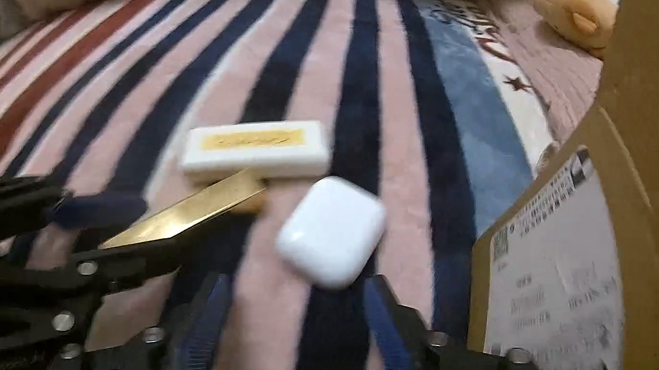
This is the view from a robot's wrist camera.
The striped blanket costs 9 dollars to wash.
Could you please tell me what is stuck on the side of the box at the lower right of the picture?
It is a white printed label.
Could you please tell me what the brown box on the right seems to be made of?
Cardboard
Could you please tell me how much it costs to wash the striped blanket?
It costs 9 dollars to wash the striped blanket.
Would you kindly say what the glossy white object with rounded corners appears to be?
An earbud case
What's the minimum gripper opening that fits around the glossy white earbud case at <331, 232> in mm?
About 43 mm.
